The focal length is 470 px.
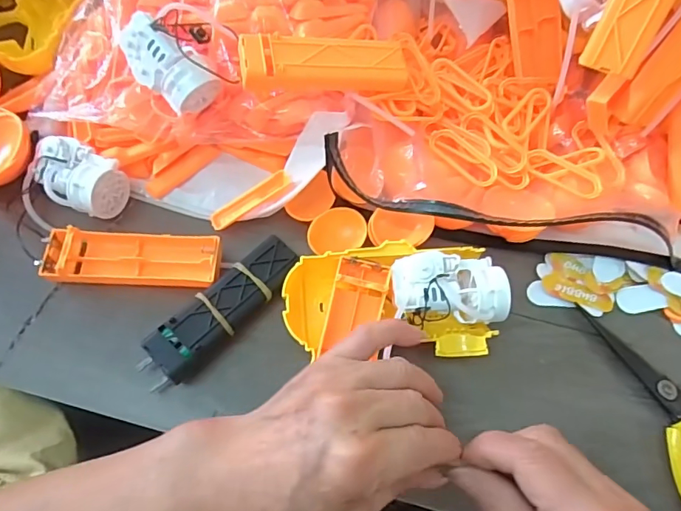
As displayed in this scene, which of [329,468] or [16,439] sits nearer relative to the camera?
[329,468]

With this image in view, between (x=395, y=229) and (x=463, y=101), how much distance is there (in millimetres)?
106

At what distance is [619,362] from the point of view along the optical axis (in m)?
0.313

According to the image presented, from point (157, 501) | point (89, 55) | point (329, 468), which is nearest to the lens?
point (329, 468)

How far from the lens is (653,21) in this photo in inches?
10.61

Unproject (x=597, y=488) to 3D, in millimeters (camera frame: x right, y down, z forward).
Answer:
(107, 97, 195)

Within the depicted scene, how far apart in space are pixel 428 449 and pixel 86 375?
0.704ft

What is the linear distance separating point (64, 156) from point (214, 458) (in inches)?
9.31

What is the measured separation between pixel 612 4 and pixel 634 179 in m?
0.124

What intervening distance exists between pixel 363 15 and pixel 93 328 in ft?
0.952

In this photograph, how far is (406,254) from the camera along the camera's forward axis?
304mm

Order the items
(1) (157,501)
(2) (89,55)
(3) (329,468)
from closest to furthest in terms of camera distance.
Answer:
1. (3) (329,468)
2. (1) (157,501)
3. (2) (89,55)

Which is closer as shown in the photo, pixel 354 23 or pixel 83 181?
pixel 83 181

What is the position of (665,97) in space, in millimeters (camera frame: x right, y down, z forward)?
(216, -105, 311)

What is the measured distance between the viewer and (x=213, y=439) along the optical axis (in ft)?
0.713

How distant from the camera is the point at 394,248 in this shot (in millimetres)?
305

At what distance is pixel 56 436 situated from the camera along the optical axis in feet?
1.032

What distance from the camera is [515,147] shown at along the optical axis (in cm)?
32.7

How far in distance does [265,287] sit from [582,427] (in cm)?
22.4

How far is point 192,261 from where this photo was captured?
31.2 centimetres

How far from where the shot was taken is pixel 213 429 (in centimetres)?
22.2

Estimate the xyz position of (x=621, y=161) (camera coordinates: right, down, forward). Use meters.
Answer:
(0.209, -0.070, 0.348)
